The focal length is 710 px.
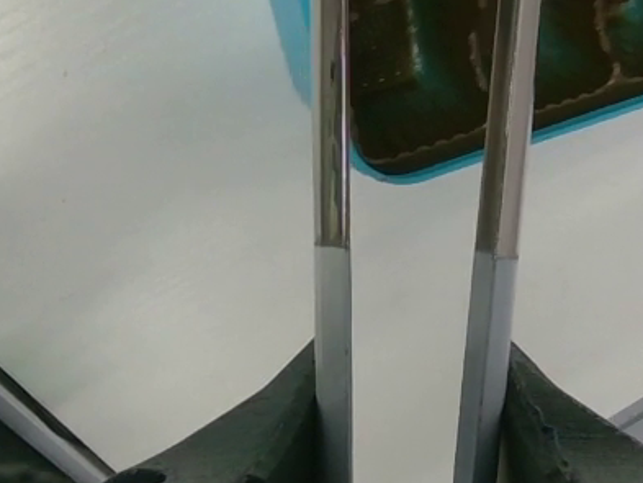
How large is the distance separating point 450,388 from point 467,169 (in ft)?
0.370

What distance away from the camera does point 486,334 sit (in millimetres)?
102

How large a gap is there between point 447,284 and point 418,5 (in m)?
0.129

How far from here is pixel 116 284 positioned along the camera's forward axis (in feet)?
0.860

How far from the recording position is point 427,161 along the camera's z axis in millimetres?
208

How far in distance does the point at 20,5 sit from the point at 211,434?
0.546 ft

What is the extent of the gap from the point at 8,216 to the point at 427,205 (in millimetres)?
146

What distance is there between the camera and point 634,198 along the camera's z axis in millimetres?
303

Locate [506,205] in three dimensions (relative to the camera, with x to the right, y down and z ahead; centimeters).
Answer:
(2.6, -0.5, 9.8)

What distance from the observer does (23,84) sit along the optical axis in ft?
0.735

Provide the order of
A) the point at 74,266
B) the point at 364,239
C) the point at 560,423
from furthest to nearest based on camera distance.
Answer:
the point at 364,239 > the point at 74,266 > the point at 560,423

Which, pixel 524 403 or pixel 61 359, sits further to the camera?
pixel 61 359

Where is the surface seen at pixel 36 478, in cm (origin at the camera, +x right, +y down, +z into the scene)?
(-1.4, 1.2, 3.8)

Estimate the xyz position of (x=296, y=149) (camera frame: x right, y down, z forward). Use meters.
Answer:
(-0.008, -0.032, 0.254)

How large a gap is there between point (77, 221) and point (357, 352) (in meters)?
0.124

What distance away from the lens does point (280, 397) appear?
0.105 m

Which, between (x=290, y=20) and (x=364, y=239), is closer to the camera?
(x=290, y=20)

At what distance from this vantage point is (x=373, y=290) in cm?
29.2

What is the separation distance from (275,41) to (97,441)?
172 mm

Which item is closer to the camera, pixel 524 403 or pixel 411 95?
pixel 524 403

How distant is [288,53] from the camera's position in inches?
9.30

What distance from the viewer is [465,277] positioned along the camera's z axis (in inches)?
11.82

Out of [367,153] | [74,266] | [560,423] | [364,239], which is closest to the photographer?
[560,423]
